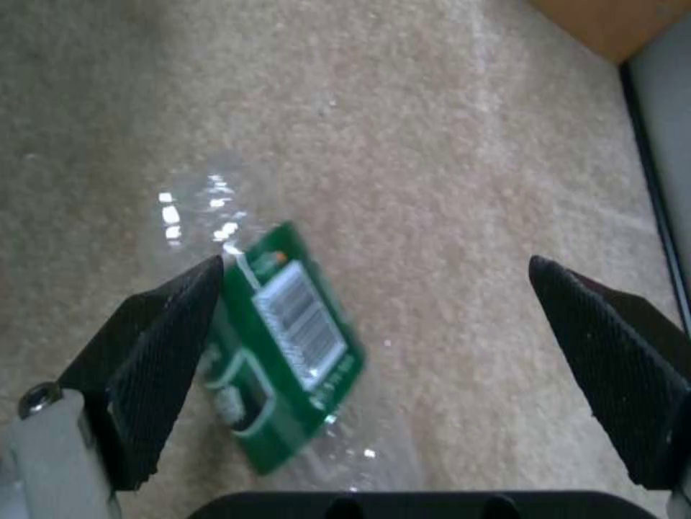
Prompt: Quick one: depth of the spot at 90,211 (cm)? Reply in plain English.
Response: The distance from the camera to the spot at 90,211 is 16.8 centimeters.

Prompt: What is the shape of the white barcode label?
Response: Rectangular

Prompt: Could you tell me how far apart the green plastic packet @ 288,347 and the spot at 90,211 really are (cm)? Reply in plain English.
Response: The vector from the green plastic packet @ 288,347 to the spot at 90,211 has a length of 11.0 centimeters.

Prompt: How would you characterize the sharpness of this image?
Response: The image is somewhat blurry, and the small print cannot be read clearly.

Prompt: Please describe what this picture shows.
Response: A clear plastic wrapper with a green section bearing a white barcode label lies on a beige, carpet-like surface between two dark gripper fingers.

